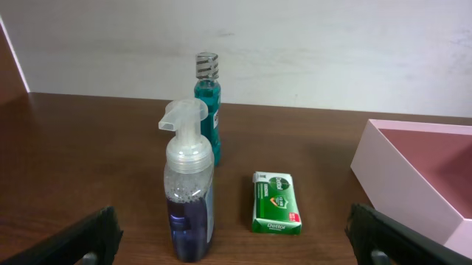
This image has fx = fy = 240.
Question: State the position of the green Dettol soap relative to the fingertips of the gripper as x, y, z values in cm, with the camera axes being x right, y down, z forward.
Answer: [4.7, 6.2, 18.6]

Question: pos of the bottle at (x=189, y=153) relative to cam, x right, y down, z forward, in cm
Answer: [-4.0, 1.7, 19.9]

